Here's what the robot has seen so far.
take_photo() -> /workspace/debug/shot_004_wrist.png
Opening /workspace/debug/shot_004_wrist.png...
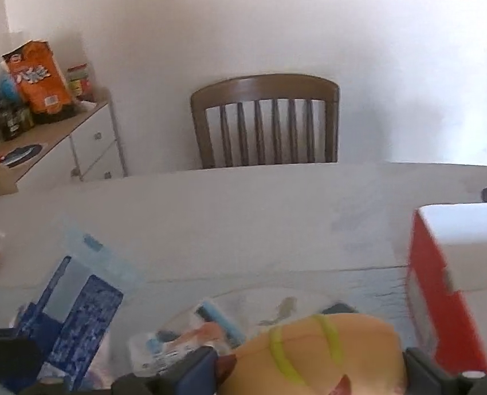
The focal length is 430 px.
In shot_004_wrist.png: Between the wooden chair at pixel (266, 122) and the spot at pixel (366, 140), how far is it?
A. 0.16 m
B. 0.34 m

B

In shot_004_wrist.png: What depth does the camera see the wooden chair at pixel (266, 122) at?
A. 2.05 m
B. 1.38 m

B

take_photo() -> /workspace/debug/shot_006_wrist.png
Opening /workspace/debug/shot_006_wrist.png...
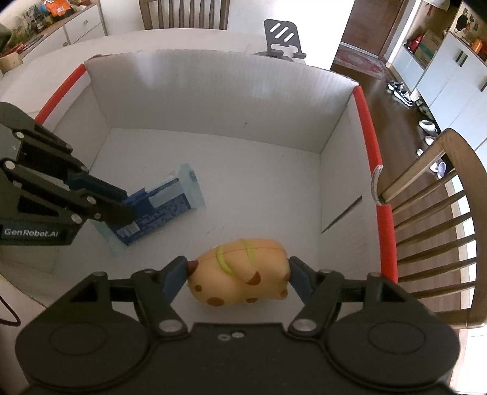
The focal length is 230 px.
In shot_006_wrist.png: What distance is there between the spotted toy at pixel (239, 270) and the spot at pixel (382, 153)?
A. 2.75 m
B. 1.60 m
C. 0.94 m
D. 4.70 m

B

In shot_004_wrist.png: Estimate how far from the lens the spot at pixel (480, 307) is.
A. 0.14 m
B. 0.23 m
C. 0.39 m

C

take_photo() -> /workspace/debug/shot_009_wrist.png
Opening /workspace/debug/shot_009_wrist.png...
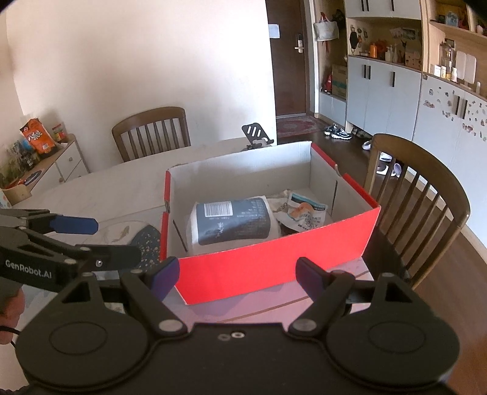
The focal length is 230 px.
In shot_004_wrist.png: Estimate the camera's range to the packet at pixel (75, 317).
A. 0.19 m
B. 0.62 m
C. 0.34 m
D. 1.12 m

A

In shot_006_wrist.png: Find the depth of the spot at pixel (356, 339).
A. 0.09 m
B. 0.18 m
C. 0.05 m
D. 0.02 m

C

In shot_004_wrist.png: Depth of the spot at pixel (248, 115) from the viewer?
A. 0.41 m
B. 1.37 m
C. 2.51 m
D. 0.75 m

B

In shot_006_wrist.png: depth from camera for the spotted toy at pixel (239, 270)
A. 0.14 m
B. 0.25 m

A

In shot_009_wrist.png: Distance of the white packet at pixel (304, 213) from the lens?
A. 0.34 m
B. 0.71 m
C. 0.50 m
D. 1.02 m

A

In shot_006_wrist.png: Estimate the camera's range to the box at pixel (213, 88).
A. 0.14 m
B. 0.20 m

B

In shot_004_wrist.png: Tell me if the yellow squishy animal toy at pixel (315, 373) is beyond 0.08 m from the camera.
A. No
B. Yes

B

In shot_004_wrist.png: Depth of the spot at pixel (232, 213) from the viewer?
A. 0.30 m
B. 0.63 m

B

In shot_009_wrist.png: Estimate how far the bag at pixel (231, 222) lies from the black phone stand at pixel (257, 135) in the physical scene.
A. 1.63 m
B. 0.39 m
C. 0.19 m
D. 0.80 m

B

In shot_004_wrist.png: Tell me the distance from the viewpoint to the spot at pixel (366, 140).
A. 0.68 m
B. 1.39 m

B

